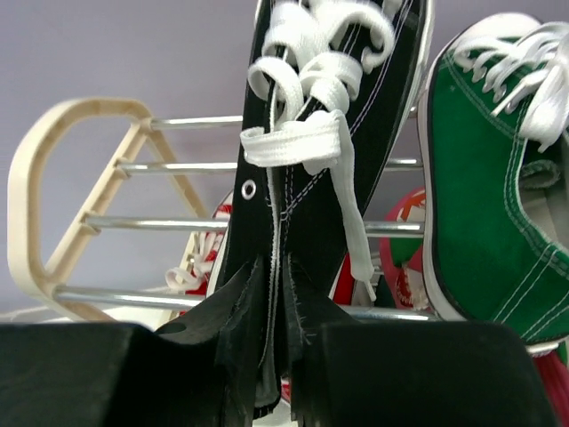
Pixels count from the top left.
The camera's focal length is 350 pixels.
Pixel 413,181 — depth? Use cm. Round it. About 40 centimeters.
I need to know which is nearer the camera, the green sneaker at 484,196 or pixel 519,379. Pixel 519,379.
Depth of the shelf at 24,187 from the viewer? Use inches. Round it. About 8 inches.
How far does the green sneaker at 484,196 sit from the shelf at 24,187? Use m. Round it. About 0.26 meters.
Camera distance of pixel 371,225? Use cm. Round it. About 22 centimeters.
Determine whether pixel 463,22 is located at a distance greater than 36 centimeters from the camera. No.
